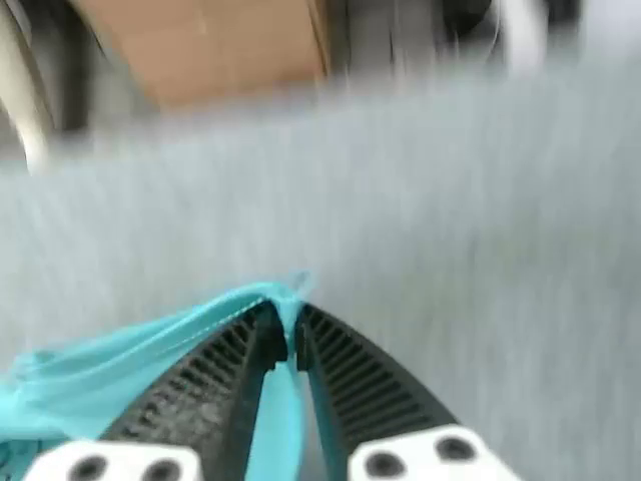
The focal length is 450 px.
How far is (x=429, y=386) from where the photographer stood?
0.993 ft

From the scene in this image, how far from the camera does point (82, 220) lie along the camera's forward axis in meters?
0.430

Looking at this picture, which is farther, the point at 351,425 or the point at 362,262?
the point at 362,262

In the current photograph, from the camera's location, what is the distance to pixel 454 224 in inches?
13.16

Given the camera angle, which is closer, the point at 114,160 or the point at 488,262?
the point at 488,262

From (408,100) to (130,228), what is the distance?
0.878 ft

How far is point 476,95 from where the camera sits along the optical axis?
1.191 ft

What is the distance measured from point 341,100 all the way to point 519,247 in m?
0.190

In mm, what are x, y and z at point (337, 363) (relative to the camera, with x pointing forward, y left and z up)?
(102, -5, -29)

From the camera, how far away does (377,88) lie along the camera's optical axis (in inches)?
15.40

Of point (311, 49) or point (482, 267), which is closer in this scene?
point (482, 267)

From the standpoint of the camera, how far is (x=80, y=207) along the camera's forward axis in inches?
17.21

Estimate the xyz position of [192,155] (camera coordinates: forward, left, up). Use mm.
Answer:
(421, 113, 72)

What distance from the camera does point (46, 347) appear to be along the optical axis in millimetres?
392

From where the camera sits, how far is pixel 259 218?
38.0cm

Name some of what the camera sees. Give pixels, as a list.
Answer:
- teal shirt [131,377]

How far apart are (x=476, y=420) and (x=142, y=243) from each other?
299 millimetres

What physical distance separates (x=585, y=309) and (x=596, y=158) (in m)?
0.108
